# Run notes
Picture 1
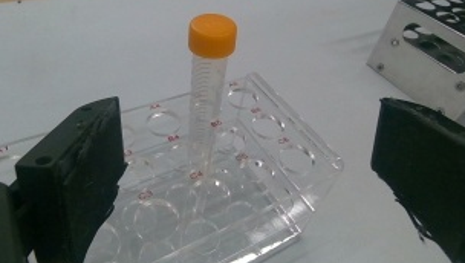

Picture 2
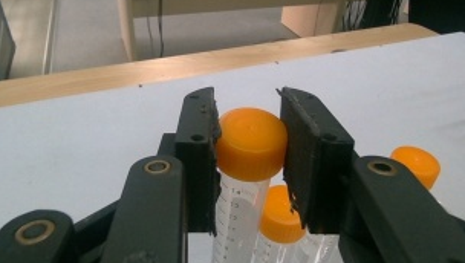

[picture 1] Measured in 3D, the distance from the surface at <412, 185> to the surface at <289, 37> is 31.5 cm.
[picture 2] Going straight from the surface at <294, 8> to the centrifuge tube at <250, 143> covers 233.5 cm.
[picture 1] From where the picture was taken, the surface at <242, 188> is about 15.1 cm away.
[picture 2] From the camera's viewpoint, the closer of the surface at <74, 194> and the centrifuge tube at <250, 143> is the centrifuge tube at <250, 143>.
